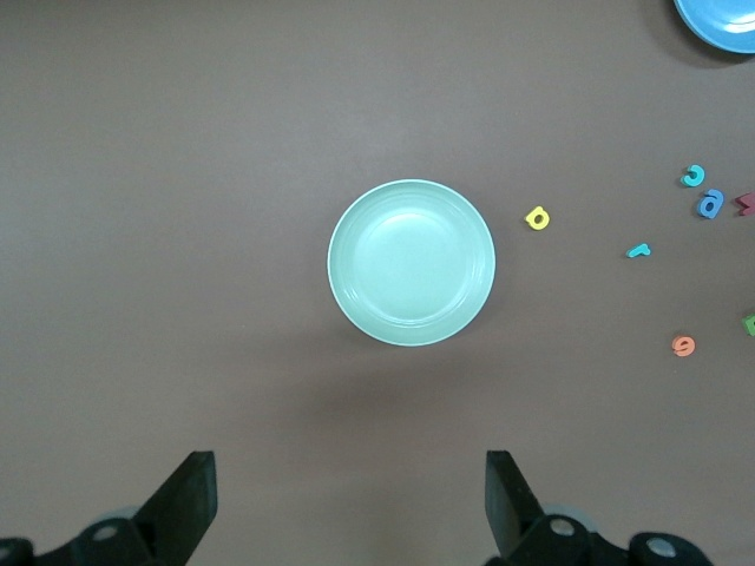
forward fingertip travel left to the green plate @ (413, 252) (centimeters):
39.8
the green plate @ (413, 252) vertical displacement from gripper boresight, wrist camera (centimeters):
up: 7.0
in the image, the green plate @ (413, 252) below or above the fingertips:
above
